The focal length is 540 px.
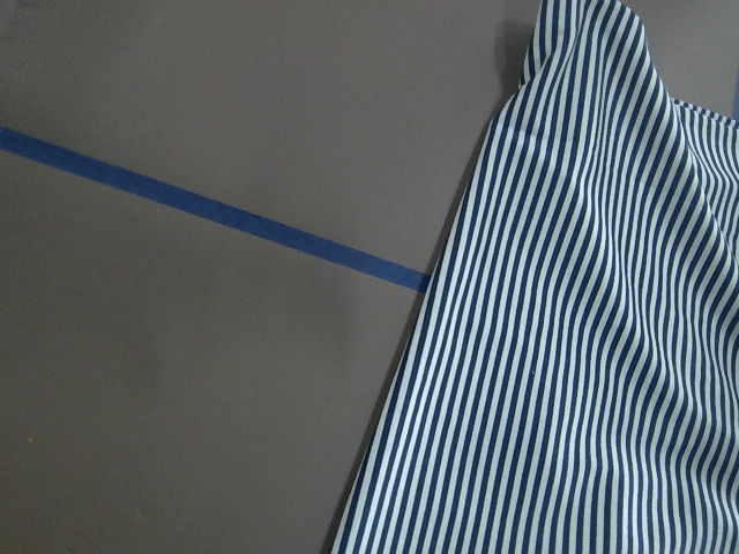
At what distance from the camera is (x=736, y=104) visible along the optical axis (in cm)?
33.2

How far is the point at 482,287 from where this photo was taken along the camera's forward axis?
271 mm

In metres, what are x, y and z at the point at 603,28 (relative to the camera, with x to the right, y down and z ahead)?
(0.128, -0.138, 0.293)

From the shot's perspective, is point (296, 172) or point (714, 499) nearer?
point (296, 172)

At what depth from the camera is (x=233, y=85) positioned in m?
0.261

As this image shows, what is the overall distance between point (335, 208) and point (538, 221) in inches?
4.22

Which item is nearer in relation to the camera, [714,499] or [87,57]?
[87,57]

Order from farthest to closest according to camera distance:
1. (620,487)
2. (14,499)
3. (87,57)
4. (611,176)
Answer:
1. (611,176)
2. (620,487)
3. (87,57)
4. (14,499)

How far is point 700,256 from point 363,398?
0.211 m

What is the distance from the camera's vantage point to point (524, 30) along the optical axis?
0.304 metres

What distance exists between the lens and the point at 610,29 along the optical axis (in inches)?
11.53

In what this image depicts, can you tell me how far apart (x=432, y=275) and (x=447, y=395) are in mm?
59

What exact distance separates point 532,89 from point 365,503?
228mm

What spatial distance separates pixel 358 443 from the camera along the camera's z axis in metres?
0.247

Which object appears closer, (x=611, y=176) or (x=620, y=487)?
(x=620, y=487)

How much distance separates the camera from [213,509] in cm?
22.9

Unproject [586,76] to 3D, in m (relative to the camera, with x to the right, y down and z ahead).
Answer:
(0.117, -0.111, 0.291)

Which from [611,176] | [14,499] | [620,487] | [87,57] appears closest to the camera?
[14,499]

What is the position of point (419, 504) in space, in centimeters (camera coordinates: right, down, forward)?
(2.3, 10.3, 24.7)

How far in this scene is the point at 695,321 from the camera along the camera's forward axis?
30.3 cm

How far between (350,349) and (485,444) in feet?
0.265

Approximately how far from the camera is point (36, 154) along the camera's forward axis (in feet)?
0.774

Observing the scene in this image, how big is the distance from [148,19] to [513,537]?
30.3cm
